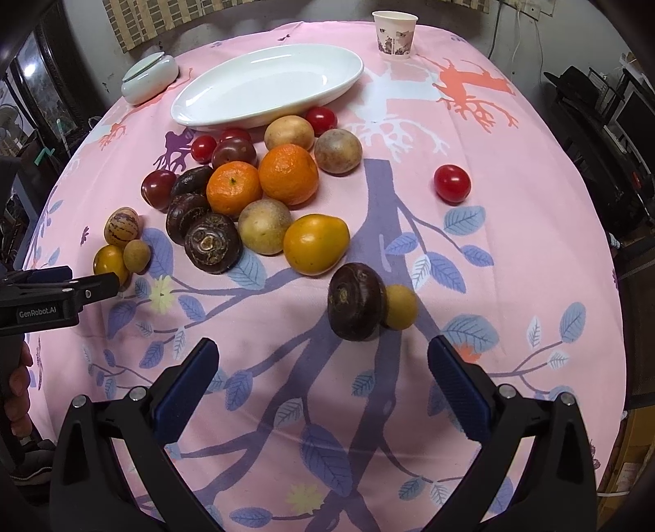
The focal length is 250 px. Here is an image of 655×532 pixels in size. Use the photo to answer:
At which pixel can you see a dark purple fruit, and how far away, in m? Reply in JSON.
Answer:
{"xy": [356, 300], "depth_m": 0.131}

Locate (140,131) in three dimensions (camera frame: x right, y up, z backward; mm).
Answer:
(-305, 225, -285)

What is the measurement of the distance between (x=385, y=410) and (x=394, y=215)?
0.139 m

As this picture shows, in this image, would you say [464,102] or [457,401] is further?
[464,102]

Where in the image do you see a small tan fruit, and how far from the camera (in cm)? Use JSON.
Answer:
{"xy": [400, 307], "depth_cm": 13.8}

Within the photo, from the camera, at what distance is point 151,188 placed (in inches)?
7.29

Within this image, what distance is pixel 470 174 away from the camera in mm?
192

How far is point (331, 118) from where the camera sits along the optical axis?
21.1 centimetres

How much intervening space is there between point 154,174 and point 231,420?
0.726 ft

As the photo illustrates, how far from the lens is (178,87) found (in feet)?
1.099

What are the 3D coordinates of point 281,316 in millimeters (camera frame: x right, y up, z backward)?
(-29, -32, -162)

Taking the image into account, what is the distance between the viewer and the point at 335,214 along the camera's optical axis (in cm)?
18.9

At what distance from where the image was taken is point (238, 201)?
6.71 inches

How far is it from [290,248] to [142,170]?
0.257 m

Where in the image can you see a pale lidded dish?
(150,80)

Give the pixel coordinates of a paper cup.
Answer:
(395,34)

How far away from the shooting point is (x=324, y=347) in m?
0.152

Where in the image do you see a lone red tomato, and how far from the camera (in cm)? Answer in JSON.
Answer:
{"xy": [451, 183], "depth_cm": 16.9}

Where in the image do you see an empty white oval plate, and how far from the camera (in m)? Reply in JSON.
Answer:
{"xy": [266, 83], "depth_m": 0.279}

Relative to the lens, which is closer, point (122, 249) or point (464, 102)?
point (122, 249)

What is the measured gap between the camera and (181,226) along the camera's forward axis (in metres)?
0.162

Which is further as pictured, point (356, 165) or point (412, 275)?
point (356, 165)

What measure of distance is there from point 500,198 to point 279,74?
0.338m
